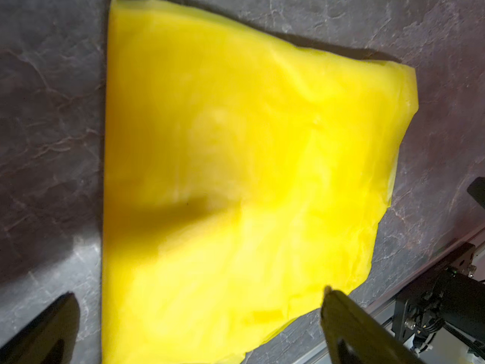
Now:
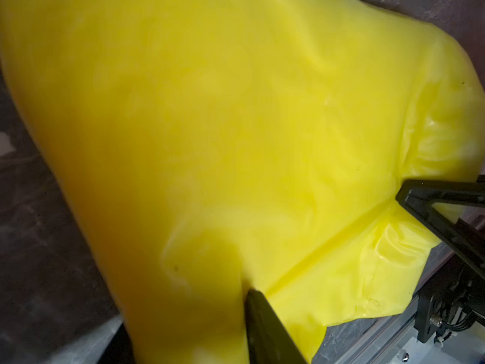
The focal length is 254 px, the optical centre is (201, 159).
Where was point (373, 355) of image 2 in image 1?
hidden
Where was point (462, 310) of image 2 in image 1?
[433, 318]
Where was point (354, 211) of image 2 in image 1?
[338, 202]
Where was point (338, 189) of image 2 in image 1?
[327, 181]
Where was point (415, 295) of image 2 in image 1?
[392, 298]
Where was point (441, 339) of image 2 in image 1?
[418, 351]
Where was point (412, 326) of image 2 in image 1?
[389, 328]
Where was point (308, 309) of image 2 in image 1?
[300, 277]
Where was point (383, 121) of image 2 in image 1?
[362, 135]
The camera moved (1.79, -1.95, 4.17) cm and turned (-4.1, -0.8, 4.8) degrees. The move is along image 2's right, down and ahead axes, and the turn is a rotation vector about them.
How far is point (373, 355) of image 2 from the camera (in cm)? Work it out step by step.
In image 1: hidden, so can't triangulate
Estimated depth ~ 24.1 cm
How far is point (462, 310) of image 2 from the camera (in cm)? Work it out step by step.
In image 1: (433, 318)
Lens distortion: small, but non-square pixels can throw off triangulation
Estimated depth ~ 28.0 cm
